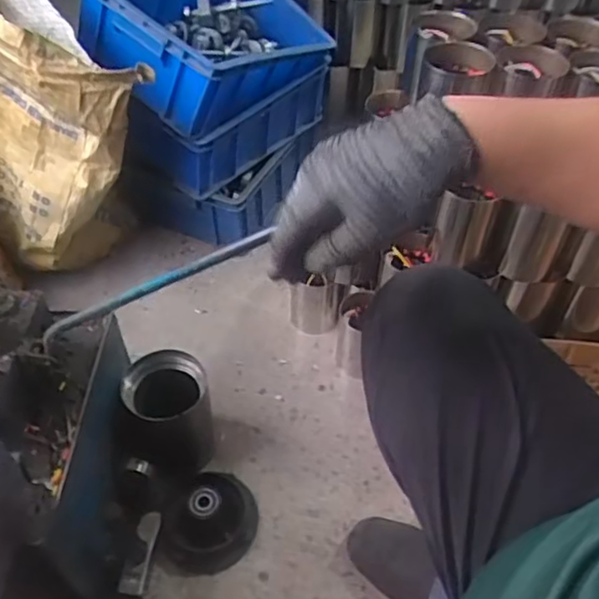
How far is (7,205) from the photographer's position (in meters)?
1.139

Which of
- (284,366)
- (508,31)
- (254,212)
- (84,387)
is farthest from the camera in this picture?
(254,212)

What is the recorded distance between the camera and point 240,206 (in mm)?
1270

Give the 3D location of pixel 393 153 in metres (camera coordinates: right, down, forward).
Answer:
(0.060, -0.093, 0.398)

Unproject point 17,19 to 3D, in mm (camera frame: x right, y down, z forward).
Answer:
(-481, -477, 1061)

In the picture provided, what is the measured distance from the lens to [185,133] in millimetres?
1087

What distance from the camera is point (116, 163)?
3.375ft

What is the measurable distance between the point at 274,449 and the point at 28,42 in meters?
0.694

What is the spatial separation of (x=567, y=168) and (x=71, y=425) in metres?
0.603

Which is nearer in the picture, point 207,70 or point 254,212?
point 207,70

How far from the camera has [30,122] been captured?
998mm

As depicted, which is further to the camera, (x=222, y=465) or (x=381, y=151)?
(x=222, y=465)

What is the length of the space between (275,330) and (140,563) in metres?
0.481

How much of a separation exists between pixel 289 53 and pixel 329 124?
0.480m

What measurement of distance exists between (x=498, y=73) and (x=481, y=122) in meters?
0.457

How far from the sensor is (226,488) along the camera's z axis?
0.950 metres

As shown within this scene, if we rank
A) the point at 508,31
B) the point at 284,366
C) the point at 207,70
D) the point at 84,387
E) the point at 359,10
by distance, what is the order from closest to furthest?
the point at 84,387 → the point at 508,31 → the point at 207,70 → the point at 284,366 → the point at 359,10

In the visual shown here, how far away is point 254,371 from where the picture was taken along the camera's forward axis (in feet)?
3.700

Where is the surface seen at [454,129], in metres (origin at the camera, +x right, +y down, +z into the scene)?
(0.097, -0.107, 0.391)

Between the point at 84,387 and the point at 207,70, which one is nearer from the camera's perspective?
the point at 84,387

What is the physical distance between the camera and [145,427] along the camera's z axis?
90.3cm

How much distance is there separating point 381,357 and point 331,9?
1.132 metres

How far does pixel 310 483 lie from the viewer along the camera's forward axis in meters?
0.977
